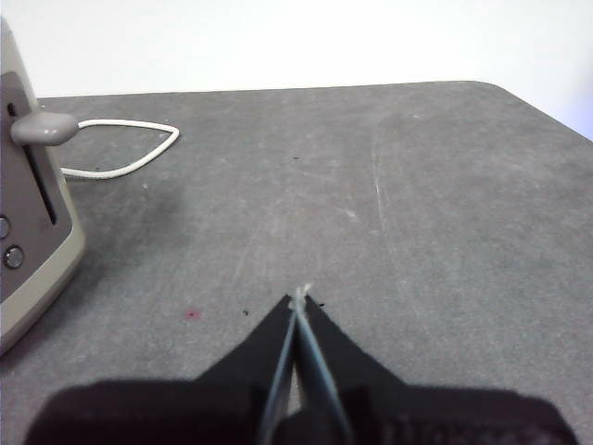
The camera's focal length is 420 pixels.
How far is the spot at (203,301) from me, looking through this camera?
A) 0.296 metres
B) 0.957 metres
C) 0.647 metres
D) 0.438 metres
A)
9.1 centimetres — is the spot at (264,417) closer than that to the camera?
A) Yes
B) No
A)
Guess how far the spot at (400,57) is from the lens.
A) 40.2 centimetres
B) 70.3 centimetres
B)
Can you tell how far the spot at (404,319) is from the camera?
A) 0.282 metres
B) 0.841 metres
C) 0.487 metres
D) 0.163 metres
A)
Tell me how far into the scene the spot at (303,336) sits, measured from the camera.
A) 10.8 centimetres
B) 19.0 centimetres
A)
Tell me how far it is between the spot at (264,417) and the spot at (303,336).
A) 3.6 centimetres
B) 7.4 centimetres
A)
